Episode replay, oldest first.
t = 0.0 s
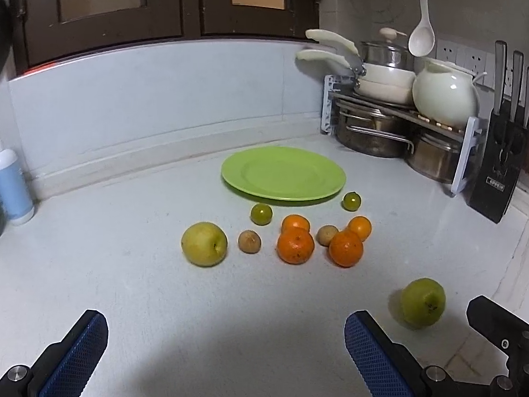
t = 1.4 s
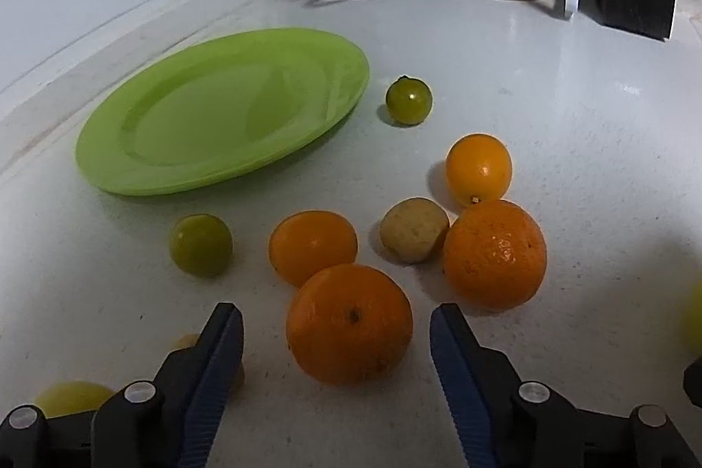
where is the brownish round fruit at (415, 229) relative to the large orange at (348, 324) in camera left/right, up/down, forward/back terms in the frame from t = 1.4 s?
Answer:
Right: 0.028 metres, up: 0.026 metres and forward: 0.042 metres
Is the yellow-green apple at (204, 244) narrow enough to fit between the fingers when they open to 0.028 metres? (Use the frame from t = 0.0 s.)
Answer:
No
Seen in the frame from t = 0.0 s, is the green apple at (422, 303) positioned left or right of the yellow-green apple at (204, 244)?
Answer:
Right
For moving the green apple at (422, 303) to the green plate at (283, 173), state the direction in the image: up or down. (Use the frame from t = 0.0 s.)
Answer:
Up
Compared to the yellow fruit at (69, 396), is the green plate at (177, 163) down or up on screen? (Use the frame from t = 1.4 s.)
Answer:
Up
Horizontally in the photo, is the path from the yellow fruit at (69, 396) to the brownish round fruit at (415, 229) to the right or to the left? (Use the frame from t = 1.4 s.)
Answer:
Right
